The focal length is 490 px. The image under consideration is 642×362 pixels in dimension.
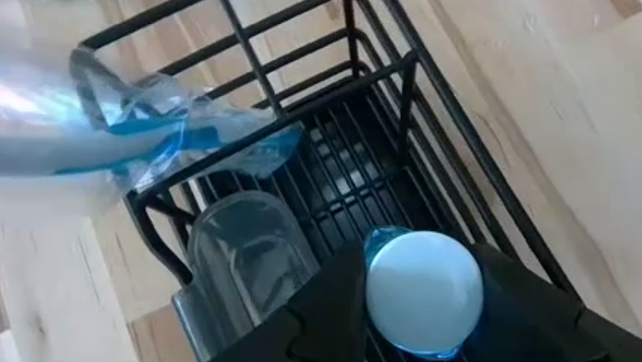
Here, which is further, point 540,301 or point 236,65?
point 236,65

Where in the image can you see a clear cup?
(252,254)

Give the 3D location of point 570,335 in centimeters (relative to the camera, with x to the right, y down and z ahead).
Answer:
(3.4, 2.1, 6.2)

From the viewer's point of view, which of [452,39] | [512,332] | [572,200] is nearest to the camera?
[512,332]

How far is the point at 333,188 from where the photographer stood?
20.4 cm

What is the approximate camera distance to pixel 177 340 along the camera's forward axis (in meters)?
0.202

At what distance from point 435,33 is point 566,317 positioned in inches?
7.07

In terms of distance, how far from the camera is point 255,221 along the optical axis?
118mm

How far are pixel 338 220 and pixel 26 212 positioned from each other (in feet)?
0.446

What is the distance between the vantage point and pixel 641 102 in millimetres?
202

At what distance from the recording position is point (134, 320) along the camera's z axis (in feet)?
0.676

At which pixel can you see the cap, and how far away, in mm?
(423, 293), 88 mm

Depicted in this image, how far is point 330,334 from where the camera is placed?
6.7 centimetres

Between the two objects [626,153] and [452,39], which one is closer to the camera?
[626,153]

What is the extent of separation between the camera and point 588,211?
0.193 m

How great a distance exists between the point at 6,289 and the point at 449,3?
0.231 metres

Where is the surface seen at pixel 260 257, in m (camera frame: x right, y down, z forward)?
(-0.014, 0.018, 0.118)

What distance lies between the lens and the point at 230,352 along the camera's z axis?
0.210 ft
